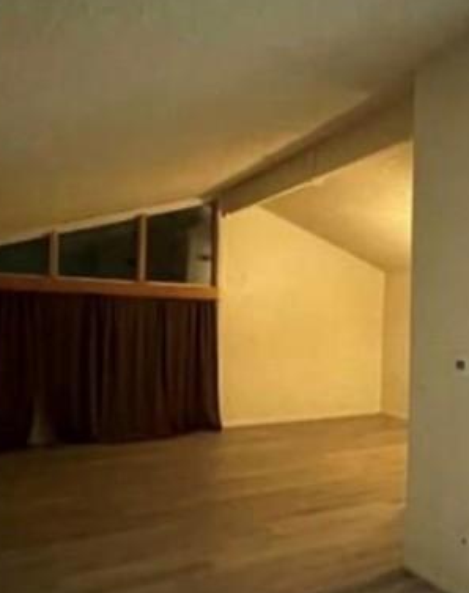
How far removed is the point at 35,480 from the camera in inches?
216

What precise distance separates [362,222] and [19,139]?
4886mm

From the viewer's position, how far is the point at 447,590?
3018mm

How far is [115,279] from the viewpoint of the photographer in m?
7.26

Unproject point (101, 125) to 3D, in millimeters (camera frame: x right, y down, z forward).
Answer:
(-696, -927, 3105)

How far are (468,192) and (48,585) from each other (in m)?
3.24

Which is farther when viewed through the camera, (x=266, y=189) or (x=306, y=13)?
(x=266, y=189)

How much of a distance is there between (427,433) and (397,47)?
2170 mm

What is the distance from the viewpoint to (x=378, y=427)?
7.67 meters

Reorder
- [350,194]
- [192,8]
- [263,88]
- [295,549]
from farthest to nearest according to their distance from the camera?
[350,194] → [295,549] → [263,88] → [192,8]

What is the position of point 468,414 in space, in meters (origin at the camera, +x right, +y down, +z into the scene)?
(1.27, 0.64, 2.91)

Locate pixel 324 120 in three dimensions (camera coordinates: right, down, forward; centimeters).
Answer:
(67, -129, 400)

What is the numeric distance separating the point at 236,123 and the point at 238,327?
4.58 meters

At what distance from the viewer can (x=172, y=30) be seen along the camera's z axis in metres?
2.07

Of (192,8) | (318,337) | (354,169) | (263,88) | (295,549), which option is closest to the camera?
(192,8)

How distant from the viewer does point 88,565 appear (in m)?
3.61

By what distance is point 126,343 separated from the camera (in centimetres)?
719

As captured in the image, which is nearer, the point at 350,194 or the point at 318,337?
the point at 350,194

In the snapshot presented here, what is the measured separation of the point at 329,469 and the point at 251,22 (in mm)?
4557

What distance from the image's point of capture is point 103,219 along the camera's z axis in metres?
7.19

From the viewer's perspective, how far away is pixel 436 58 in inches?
122

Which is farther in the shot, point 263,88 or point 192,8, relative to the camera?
point 263,88

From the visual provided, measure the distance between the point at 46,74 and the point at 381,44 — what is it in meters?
1.58
